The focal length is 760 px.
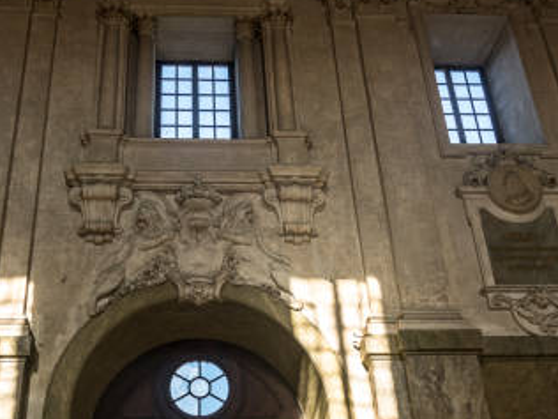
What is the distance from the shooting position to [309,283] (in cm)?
832

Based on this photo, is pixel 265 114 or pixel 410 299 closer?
pixel 410 299

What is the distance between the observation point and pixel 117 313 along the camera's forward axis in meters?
7.89

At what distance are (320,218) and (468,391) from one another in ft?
8.35

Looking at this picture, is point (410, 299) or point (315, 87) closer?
point (410, 299)

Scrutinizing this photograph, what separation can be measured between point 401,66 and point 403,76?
19cm

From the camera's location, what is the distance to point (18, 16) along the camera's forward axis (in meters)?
10.1

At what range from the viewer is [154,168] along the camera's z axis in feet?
29.4

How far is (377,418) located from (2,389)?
368 centimetres

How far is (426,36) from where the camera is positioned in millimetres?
10764

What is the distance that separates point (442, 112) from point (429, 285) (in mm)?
2699

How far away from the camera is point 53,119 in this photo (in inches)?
361

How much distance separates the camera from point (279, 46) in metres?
10.3

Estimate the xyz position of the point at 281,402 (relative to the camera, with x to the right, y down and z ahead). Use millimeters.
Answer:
(31, 2309, 8945)

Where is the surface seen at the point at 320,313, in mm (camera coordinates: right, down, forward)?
(442, 1121, 8101)

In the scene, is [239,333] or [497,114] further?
[497,114]

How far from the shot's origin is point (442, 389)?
24.8ft

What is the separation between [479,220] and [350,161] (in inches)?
65.2

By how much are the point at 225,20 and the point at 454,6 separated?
326 cm

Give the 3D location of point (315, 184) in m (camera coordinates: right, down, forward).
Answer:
(0.42, -0.28, 8.96)

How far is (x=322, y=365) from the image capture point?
7803 millimetres
